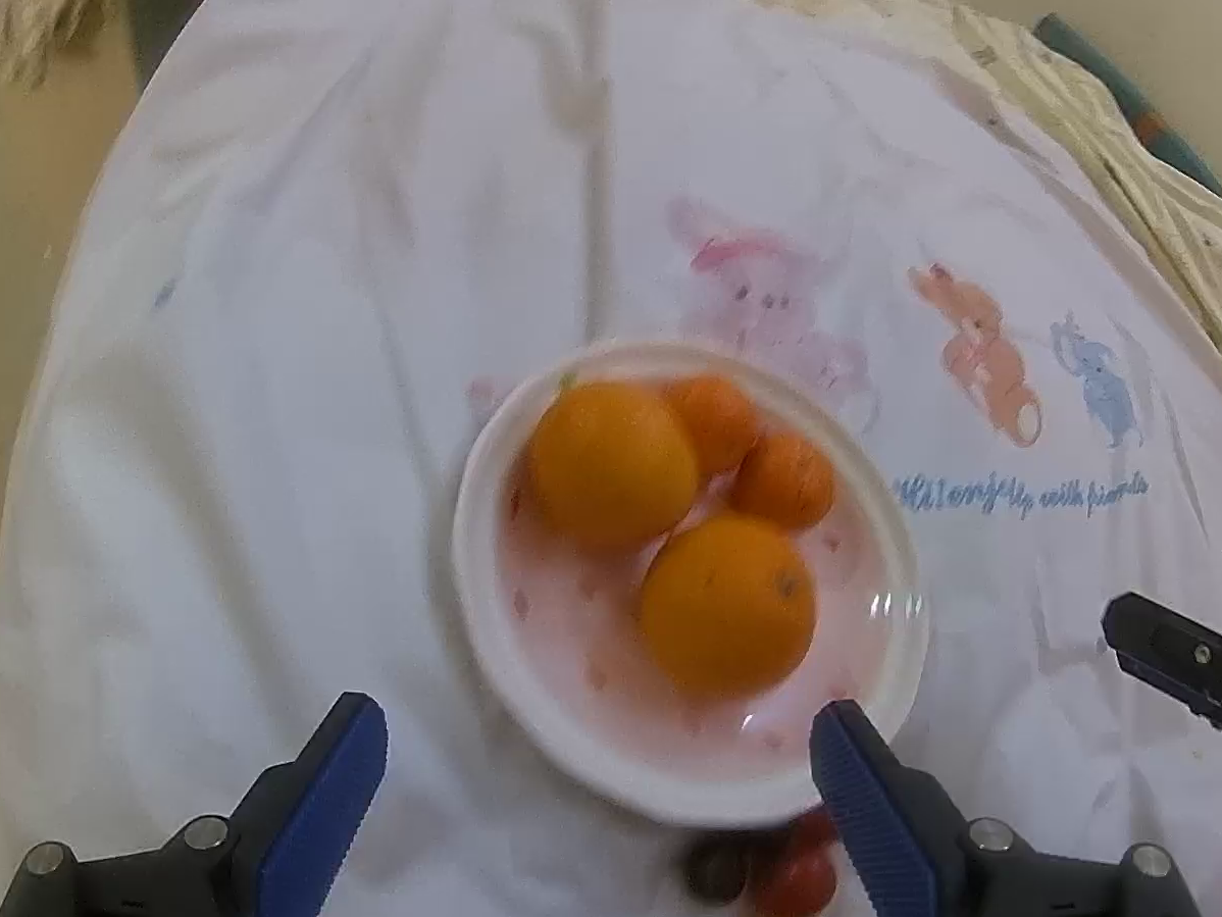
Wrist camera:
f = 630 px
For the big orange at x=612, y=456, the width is 5.7 centimetres.
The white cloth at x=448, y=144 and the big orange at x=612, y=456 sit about 21.8 centimetres from each other.
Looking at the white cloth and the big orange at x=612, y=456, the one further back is the white cloth.
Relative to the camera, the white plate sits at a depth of 19.2 centimetres.
